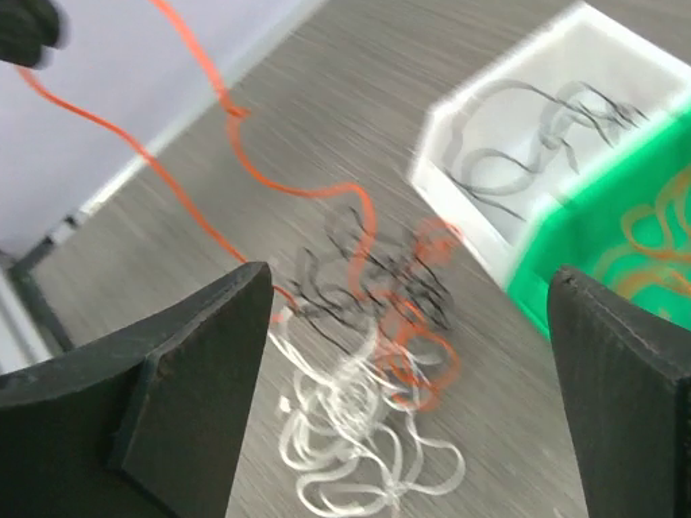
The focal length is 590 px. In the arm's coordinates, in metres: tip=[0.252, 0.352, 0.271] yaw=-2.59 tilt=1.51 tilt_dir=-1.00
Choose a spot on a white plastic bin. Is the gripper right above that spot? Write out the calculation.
White plastic bin: pixel (585, 60)
Going straight down, the gripper lands at: (534, 479)
Offset right in the picture ≈ 0.082 m
Offset up in the picture ≈ 0.282 m
Picture right, in the arm's axes = (cos(yaw), sin(yaw)) = (cos(-2.59), sin(-2.59)) = (-0.852, -0.524)
Picture up, in the arm's axes = (-sin(yaw), cos(yaw)) = (0.524, -0.852)
Move = offset right * picture right + offset up * picture up = 0.082 * (-0.852, -0.524) + 0.282 * (0.524, -0.852) = (0.078, -0.283) m
Goal = tip + move = (0.252, 0.352) + (0.078, -0.283) = (0.330, 0.069) m
Length of the move = sqrt(0.078^2 + (-0.283)^2) = 0.294 m
Lined up (within 0.02 m)? 0.294 >= 0.02, so no
